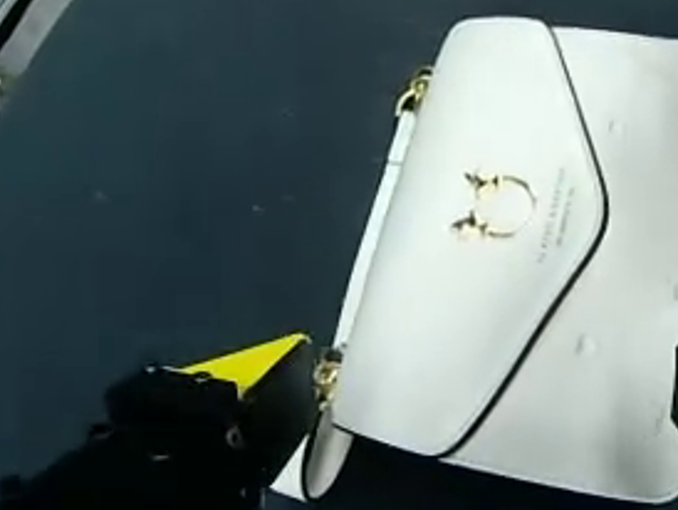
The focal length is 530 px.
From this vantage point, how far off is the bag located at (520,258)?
18.2cm
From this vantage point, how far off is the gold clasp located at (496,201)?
19.3cm
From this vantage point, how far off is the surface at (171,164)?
31.7cm
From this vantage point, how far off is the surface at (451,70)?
22.4cm
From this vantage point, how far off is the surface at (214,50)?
33.9cm
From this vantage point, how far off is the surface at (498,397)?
17.1cm
